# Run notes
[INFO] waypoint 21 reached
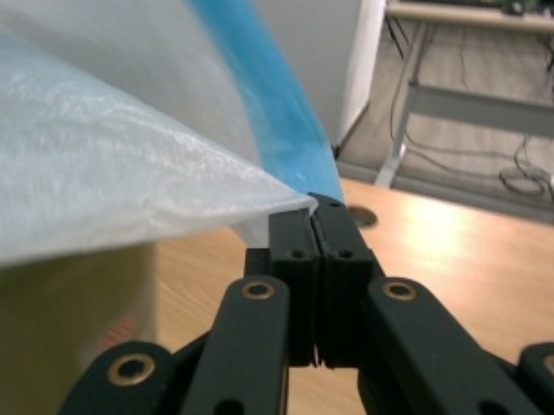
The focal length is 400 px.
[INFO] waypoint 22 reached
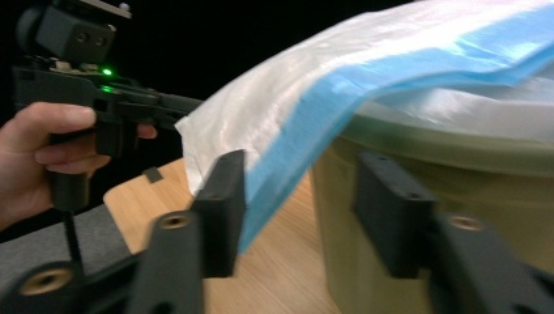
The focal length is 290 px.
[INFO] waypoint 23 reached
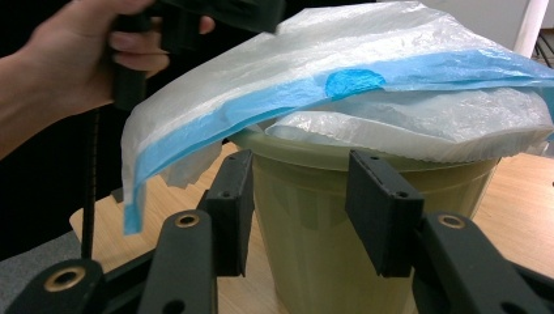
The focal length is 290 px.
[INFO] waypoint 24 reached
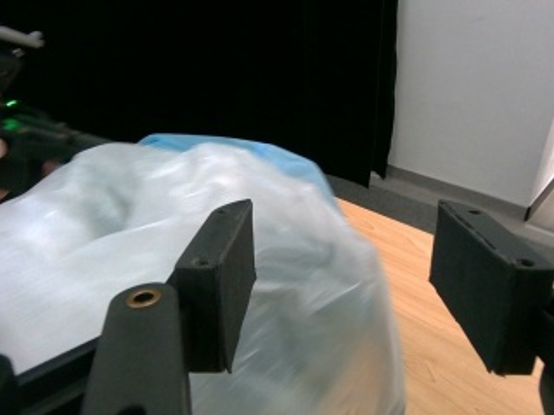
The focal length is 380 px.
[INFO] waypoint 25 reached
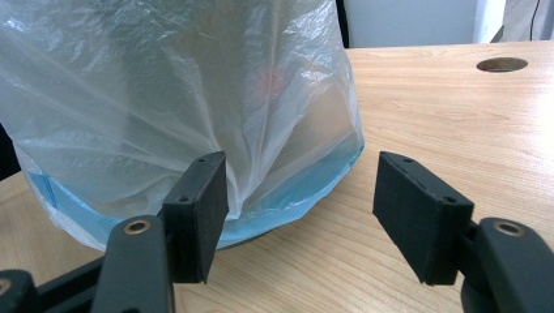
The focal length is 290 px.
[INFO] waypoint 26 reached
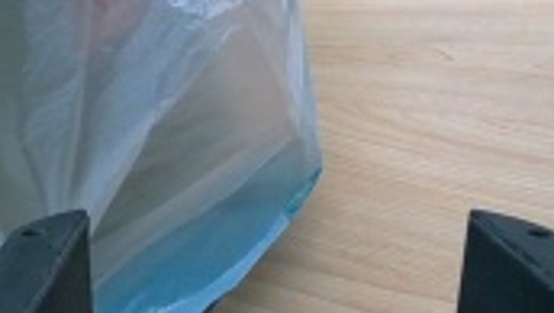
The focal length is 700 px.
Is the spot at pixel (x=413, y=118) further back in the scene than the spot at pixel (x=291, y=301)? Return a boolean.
True
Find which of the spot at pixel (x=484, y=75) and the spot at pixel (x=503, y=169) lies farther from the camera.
The spot at pixel (x=484, y=75).
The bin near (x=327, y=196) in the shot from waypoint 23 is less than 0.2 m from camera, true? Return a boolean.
True
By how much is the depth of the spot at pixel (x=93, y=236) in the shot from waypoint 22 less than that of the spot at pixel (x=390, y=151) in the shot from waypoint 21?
0.89 m.
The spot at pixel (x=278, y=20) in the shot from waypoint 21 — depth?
Approx. 1.70 m.
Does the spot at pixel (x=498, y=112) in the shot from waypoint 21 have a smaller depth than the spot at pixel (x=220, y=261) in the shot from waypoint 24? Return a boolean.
False
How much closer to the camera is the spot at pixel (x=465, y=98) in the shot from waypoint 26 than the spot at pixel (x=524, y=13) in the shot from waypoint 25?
1.92 m.
